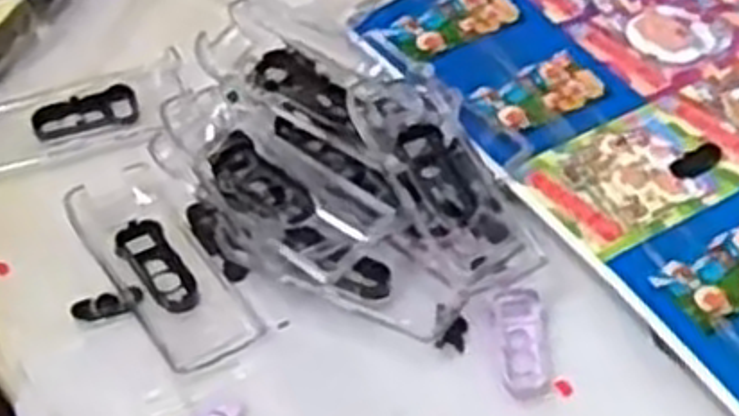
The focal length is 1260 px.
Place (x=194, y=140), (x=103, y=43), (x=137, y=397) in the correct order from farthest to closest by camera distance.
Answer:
1. (x=103, y=43)
2. (x=194, y=140)
3. (x=137, y=397)

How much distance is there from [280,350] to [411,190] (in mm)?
88

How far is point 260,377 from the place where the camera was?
0.518 meters

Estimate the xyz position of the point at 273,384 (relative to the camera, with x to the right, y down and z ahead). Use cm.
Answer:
(-3.9, 7.2, 51.5)

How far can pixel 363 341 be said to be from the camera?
1.708ft

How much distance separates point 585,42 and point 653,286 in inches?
6.31

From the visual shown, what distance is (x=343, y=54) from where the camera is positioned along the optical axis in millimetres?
610

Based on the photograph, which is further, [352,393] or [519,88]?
[519,88]

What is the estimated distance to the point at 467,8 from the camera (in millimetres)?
644

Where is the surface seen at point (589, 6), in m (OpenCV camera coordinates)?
(0.115, -0.106, 0.661)

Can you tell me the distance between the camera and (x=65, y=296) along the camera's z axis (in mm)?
542

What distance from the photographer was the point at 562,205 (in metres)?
0.553

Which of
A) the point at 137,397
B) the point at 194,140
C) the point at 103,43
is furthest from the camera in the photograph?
the point at 103,43

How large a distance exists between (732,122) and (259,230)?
0.234 metres

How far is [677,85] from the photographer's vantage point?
62.0 cm

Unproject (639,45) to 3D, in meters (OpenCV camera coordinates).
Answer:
(0.137, -0.083, 0.640)

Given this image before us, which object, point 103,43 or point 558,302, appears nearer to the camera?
point 558,302

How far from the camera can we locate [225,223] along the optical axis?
0.543 meters

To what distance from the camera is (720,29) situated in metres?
0.651

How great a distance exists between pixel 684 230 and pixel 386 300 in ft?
0.441

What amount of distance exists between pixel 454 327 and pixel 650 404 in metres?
0.084

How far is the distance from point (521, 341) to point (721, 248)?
9.9cm

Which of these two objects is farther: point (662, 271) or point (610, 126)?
point (610, 126)
